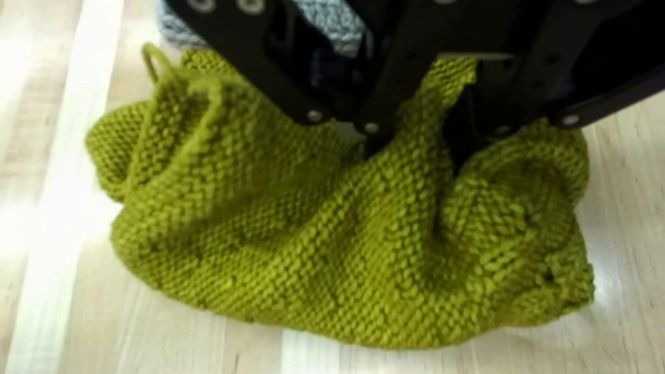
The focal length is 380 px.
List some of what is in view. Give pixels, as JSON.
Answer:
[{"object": "yellow-green knit cloth", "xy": [332, 249]}]

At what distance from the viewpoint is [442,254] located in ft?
0.44

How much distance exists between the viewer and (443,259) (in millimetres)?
133
